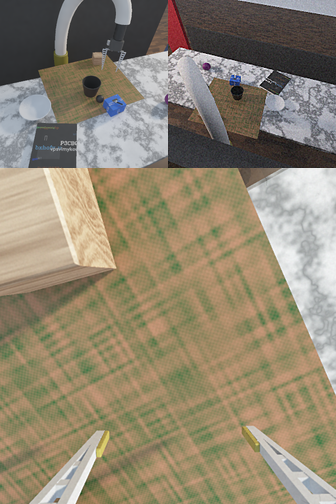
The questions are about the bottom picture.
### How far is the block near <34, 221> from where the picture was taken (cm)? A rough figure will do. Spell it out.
Eight centimetres

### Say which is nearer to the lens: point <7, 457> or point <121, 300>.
Point <121, 300>

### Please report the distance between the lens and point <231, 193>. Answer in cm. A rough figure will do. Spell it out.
Twelve centimetres

